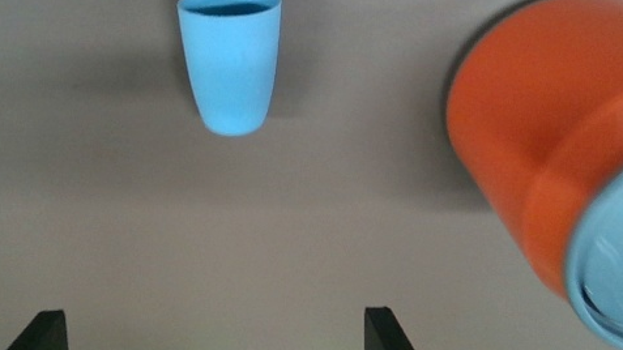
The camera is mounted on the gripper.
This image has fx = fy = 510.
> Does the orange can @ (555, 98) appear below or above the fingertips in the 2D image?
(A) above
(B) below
(A) above
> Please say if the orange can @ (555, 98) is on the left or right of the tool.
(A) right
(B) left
(A) right
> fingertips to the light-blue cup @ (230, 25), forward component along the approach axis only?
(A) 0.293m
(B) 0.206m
(B) 0.206m
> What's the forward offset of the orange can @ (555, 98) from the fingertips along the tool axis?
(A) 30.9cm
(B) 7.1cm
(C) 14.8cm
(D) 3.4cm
(C) 14.8cm
